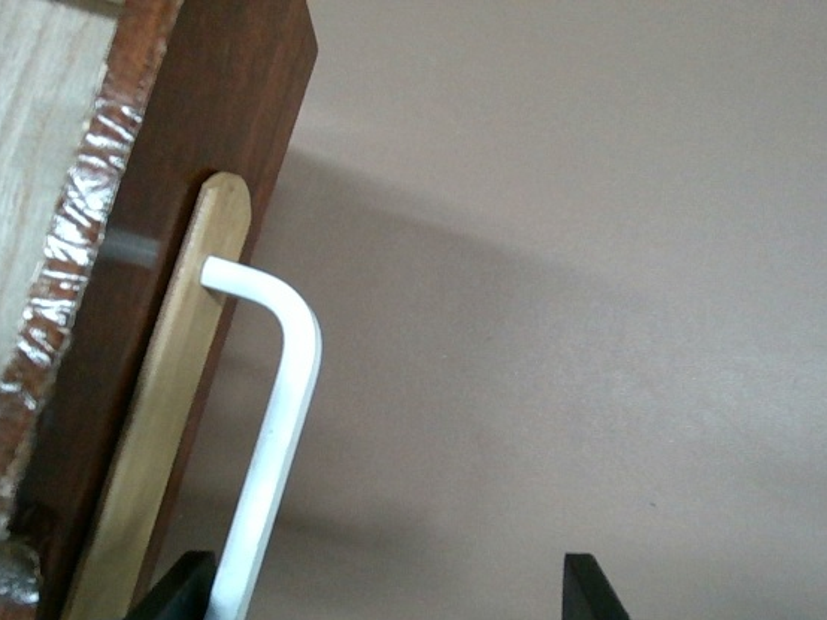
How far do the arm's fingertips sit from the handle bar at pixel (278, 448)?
6.0 cm.
